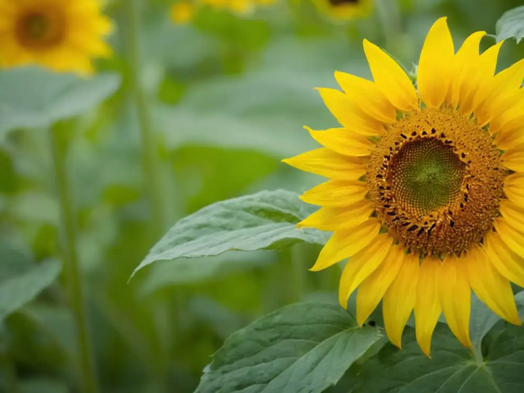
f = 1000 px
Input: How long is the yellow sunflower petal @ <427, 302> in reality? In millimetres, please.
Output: Looks like 45 millimetres.
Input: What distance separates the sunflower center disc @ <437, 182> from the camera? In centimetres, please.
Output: 50.1 centimetres from the camera.
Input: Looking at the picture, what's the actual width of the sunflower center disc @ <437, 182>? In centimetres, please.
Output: I'd put it at 6.8 centimetres.
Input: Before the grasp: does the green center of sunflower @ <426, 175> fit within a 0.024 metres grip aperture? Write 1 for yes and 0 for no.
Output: 0
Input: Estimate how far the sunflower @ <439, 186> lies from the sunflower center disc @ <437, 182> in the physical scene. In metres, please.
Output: Close to 0.003 metres.
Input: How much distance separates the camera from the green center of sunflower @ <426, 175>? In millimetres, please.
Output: It's 505 millimetres away.
